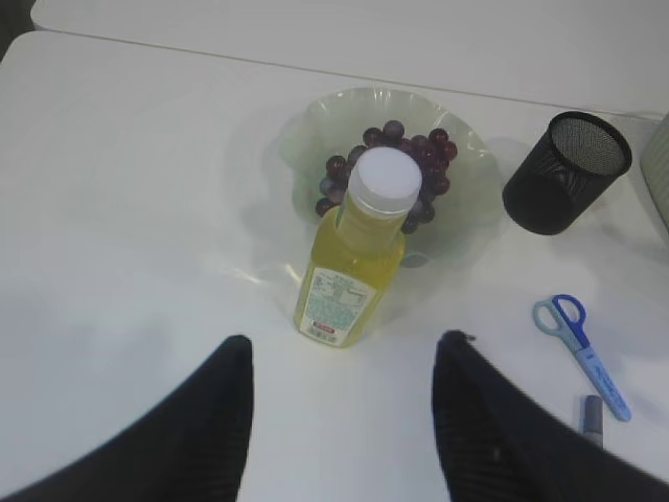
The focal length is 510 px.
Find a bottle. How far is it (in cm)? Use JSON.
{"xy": [359, 243], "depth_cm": 32.2}
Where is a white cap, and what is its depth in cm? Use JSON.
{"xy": [384, 183], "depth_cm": 28.8}
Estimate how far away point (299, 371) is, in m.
0.428
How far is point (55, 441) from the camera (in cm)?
37.1
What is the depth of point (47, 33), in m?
0.589
